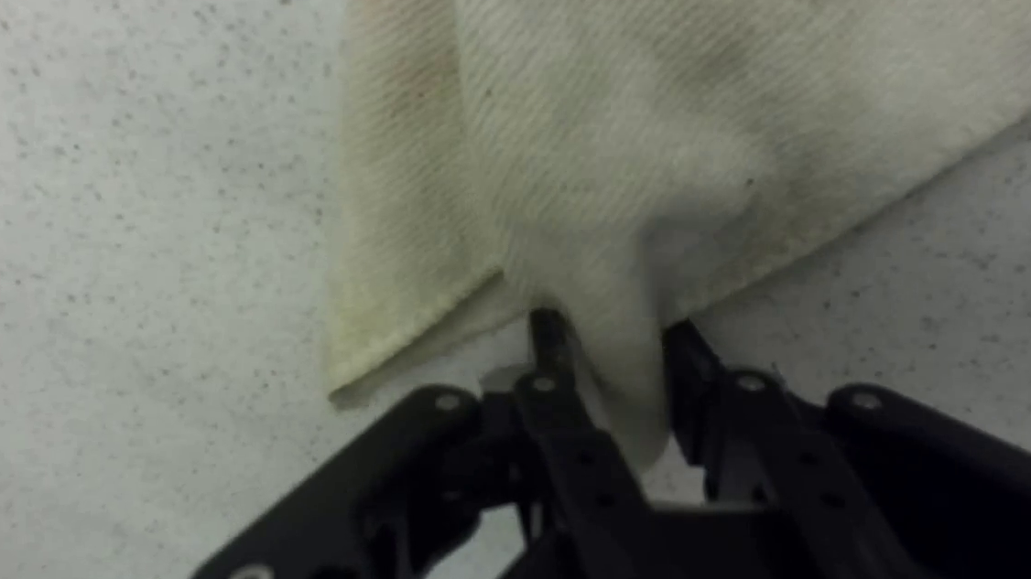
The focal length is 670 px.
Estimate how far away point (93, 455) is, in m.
0.226
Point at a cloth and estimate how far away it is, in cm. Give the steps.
Pixel: (647, 107)
Opposite edges: (336, 176), (932, 176)
Apparent size = 932 − 336 = 596 px
Physical size ≈ 12.1 cm
Depth = focal length × physical size ÷ apparent size = 670 × 12.1 ÷ 596 = 13.6 cm
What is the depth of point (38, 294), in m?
0.193
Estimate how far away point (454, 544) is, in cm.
12.1
